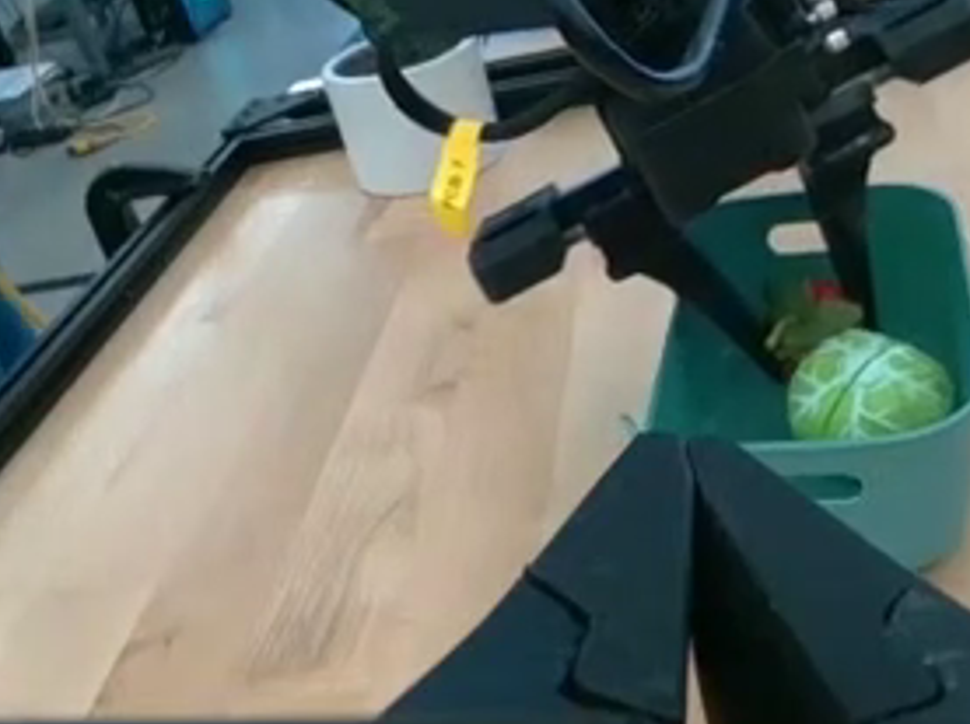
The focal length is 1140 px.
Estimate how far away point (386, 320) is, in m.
0.541
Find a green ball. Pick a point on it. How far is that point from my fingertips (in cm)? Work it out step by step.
Where the fingertips would meet: at (695, 496), depth ≈ 11.0 cm
Green ball: at (873, 389), depth ≈ 34.4 cm
Forward = object depth - fingertip depth = 34.4 - 11.0 = 23.4 cm
Right of the fingertips ≈ 7.6 cm
Down from the fingertips ≈ 0.9 cm
Distance = √(forward² + right² + down²) = √(23.4² + 7.6² + 0.9²) = 24.6 cm
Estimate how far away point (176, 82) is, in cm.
422.5
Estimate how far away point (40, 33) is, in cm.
438.8
